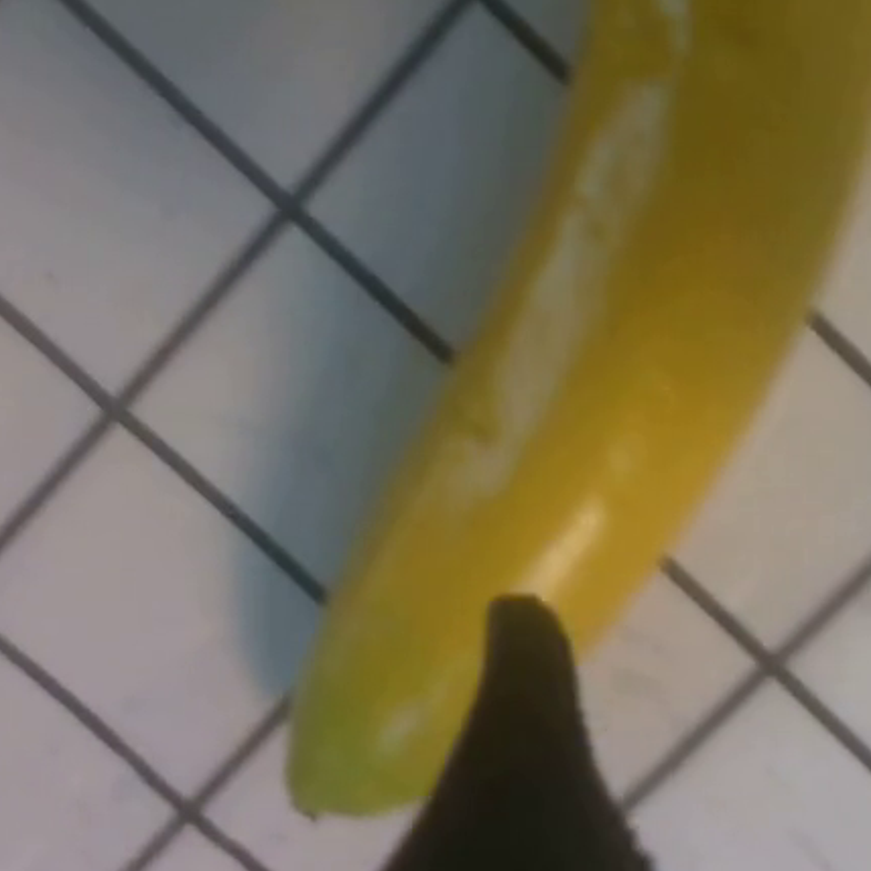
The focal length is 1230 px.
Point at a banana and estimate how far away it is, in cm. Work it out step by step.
Location: (626, 356)
Edges: (482, 330), (736, 437)
Apparent size = √((736 − 482)² + (437 − 330)²) = 276 px
True size ≈ 3.8 cm
Depth = focal length × true size ÷ apparent size = 1230 × 3.8 ÷ 276 = 16.9 cm
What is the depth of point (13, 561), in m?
0.19
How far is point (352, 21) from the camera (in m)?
0.18
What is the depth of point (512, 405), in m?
0.17
